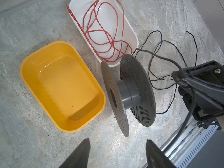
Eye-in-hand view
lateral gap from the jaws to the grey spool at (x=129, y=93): right: 3.3 cm
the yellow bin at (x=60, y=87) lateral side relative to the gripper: left
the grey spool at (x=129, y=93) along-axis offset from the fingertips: 14.5 cm
